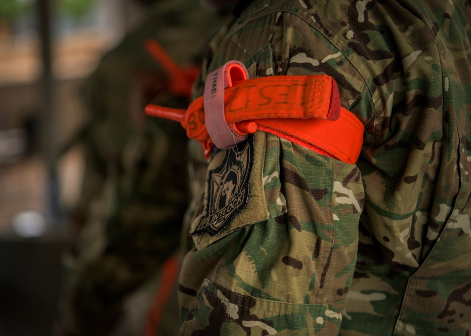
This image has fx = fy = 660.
Please tell me how long the embroidered patch is. (in inches)
=> about 3.3 inches
Estimate the real-world distance between the embroidered patch at x=227, y=189 and the orange tourniquet strap at x=283, y=114. (in inches)
=> about 3.2 inches
